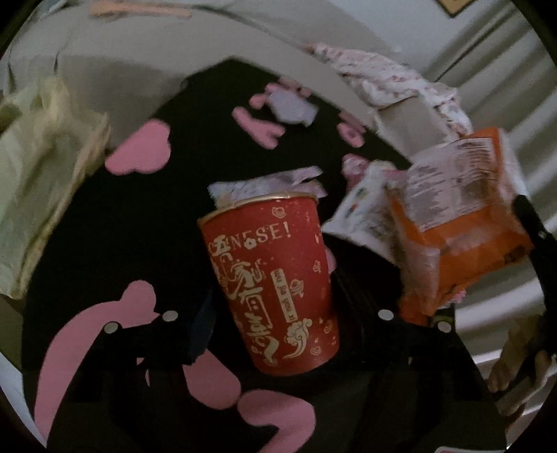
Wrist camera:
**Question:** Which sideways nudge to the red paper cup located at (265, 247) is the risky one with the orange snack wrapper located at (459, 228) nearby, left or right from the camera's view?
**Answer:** Right

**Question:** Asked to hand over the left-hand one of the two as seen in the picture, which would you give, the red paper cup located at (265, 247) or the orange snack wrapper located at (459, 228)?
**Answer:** The red paper cup

